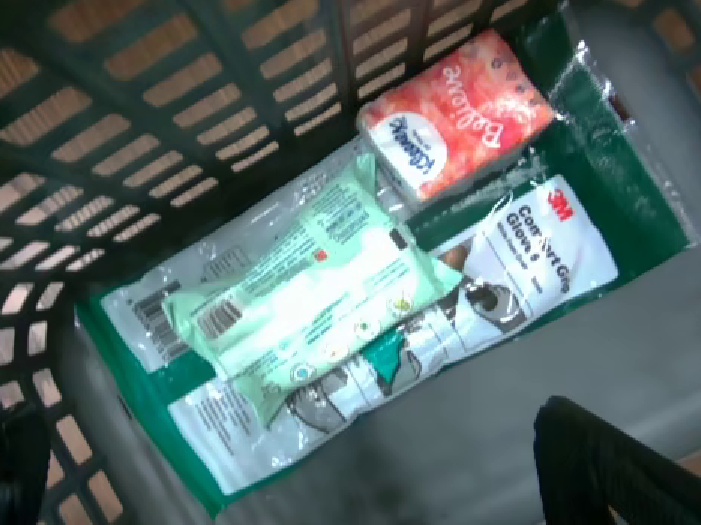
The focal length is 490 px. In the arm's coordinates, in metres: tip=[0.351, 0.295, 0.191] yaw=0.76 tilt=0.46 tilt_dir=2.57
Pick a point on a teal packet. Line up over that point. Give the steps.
Teal packet: pixel (276, 321)
Going straight down, the gripper lands at: (335, 324)
Gap right in the image ≈ -0.028 m
Gap up in the image ≈ 0.001 m
Image right, in the arm's axes = (cos(yaw), sin(yaw)) = (cos(0.76), sin(0.76)) = (0.725, 0.689)
Image up, in the arm's axes = (-sin(yaw), cos(yaw)) = (-0.689, 0.725)
Move = gap right × image right + gap up × image up = -0.028 × (0.725, 0.689) + 0.001 × (-0.689, 0.725) = (-0.021, -0.019) m
New position = tip + move = (0.351, 0.295) + (-0.021, -0.019) = (0.330, 0.276) m
Length of the move = √((-0.021)² + (-0.019)²) = 0.028 m
Lined up already (within 0.02 m)? 0.028 ≥ 0.02, so no
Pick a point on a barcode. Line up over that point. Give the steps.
Barcode: pixel (222, 314)
Going straight down, the gripper lands at: (335, 324)
Gap right in the image ≈ -0.055 m
Gap up in the image ≈ 0.004 m
Image right, in the arm's axes = (cos(yaw), sin(yaw)) = (cos(0.76), sin(0.76)) = (0.725, 0.689)
Image up, in the arm's axes = (-sin(yaw), cos(yaw)) = (-0.689, 0.725)
Move = gap right × image right + gap up × image up = -0.055 × (0.725, 0.689) + 0.004 × (-0.689, 0.725) = (-0.043, -0.035) m
New position = tip + move = (0.351, 0.295) + (-0.043, -0.035) = (0.308, 0.260) m
Length of the move = √((-0.043)² + (-0.035)²) = 0.055 m
Lined up already (within 0.02 m)? 0.055 ≥ 0.02, so no
